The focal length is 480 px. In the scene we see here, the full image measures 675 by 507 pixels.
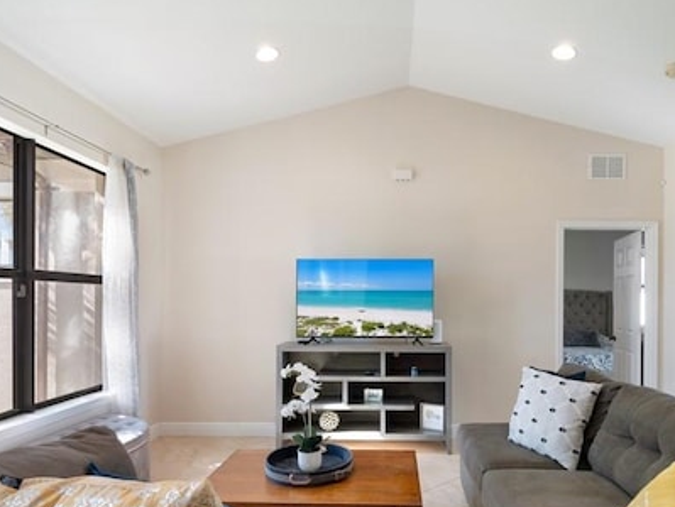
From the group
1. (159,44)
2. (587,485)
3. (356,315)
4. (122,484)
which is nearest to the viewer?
(122,484)

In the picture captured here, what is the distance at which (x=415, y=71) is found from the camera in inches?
160

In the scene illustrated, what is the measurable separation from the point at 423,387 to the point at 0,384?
2.93 meters

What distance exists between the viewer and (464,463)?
2.50 meters

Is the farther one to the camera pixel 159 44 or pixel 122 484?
pixel 159 44

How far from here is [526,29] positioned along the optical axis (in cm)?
298

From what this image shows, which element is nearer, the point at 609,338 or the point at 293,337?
the point at 293,337

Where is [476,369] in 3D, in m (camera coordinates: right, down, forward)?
(1.23, 1.03, 4.01)

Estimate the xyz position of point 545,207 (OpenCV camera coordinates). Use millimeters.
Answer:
(1834, -396, 4076)

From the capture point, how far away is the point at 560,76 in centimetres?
341

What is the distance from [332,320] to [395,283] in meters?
0.61

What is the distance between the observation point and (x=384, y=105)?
4.37 m

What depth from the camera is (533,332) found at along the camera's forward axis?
3.97 m

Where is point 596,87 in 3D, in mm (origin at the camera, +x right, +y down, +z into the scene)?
(1870, -1181, 3405)

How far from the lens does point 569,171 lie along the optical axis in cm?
409

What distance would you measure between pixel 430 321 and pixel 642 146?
2422mm

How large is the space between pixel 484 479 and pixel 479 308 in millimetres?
2200

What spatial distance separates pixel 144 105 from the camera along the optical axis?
3823mm

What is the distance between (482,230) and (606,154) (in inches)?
49.6

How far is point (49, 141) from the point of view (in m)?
3.26

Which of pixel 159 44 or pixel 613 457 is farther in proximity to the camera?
pixel 159 44

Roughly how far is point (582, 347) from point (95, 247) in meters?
5.88

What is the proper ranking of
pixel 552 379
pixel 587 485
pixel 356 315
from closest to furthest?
1. pixel 587 485
2. pixel 552 379
3. pixel 356 315
